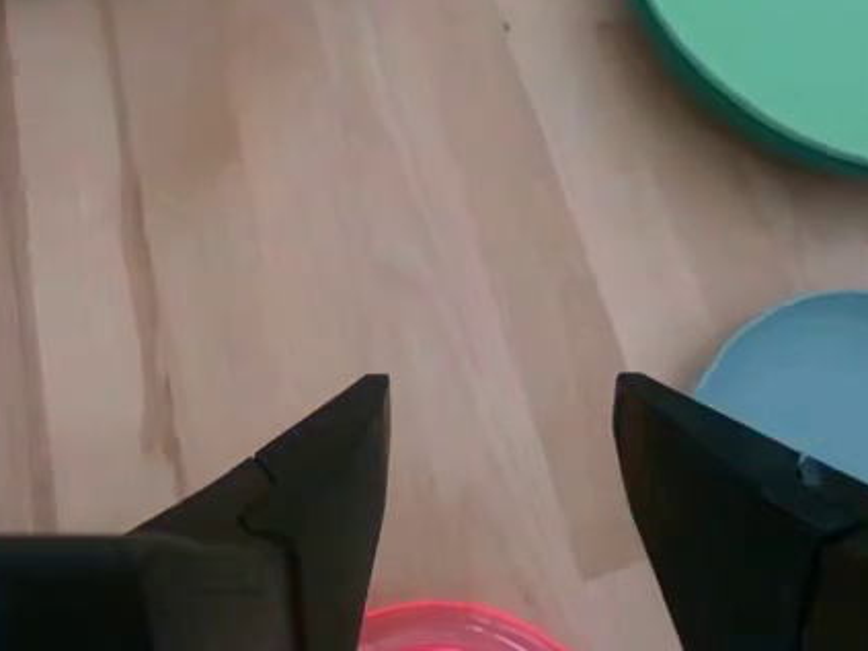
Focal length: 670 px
How long is a straight line from the fingertips to the teal plate located at (858, 374)?

25.4 centimeters

